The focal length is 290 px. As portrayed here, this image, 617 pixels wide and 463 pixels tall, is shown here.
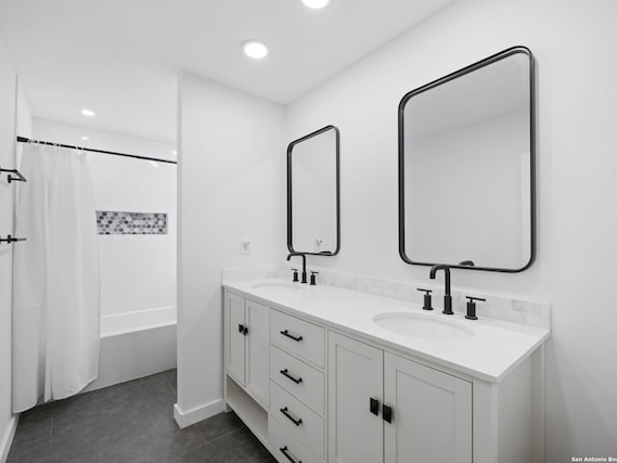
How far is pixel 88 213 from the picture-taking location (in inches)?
96.7

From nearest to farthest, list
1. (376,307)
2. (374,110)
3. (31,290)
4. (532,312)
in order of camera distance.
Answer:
(532,312) → (376,307) → (374,110) → (31,290)

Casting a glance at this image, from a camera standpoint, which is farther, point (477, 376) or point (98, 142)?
point (98, 142)

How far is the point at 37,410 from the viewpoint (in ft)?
7.14

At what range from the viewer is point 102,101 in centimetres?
252

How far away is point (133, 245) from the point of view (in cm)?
331

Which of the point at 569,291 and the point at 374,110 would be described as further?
the point at 374,110

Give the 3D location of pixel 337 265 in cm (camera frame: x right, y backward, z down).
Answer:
(21, -204, 24)

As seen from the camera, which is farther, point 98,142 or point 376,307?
point 98,142

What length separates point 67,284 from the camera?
2314 millimetres

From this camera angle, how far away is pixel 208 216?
6.95ft

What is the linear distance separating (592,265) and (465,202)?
513 millimetres

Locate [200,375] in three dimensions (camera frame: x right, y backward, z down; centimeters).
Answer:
(-75, -206, 100)

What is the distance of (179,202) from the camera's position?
6.68ft

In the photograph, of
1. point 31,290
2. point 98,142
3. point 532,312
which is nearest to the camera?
point 532,312

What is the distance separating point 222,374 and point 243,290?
731mm

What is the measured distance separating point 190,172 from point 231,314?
3.35ft

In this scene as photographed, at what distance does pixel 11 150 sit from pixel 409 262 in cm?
256

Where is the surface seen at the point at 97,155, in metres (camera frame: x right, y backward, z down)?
(-2.20, -3.13, -0.79)

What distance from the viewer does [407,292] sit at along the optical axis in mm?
1581

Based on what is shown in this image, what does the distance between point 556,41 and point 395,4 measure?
2.41ft

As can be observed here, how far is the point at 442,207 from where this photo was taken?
145 centimetres

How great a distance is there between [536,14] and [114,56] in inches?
89.6
